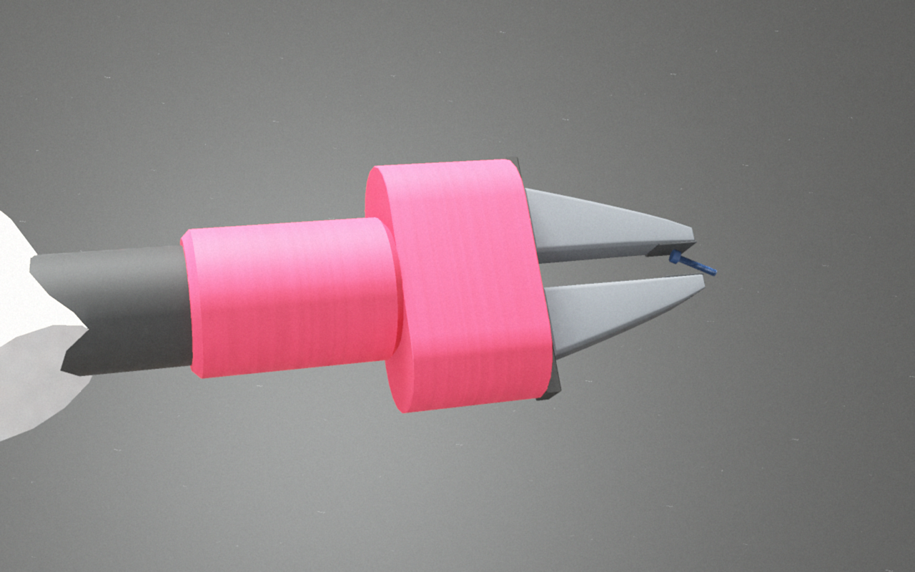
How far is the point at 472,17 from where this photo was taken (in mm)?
1689

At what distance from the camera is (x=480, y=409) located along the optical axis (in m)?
1.384

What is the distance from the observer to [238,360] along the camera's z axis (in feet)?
1.362

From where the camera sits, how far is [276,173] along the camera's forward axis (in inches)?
60.86

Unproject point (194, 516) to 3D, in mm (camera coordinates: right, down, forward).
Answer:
(-293, 257, 1312)

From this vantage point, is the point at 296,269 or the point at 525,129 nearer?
the point at 296,269

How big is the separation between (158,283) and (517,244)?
13.2 centimetres

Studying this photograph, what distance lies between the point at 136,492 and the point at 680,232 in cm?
99.1

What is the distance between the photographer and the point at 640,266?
4.878 feet

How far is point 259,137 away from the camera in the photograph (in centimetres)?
157.4

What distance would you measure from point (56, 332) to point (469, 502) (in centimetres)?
97.8

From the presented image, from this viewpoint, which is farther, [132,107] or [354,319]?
[132,107]

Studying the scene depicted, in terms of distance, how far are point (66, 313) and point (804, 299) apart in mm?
1214

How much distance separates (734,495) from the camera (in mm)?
1337

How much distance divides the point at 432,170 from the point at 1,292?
0.161 m

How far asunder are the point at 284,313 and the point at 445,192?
7.8cm

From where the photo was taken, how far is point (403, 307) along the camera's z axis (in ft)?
1.400

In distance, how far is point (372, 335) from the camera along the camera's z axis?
42.5 cm

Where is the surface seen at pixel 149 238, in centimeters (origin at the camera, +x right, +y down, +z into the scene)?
(-39.1, -6.0, 149.2)

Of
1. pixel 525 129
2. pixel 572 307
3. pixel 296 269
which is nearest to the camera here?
pixel 296 269

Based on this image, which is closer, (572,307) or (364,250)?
(364,250)

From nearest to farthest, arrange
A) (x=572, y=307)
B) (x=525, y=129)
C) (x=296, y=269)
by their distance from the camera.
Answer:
(x=296, y=269)
(x=572, y=307)
(x=525, y=129)

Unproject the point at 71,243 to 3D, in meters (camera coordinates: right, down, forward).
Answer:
(-0.488, -0.054, 1.485)
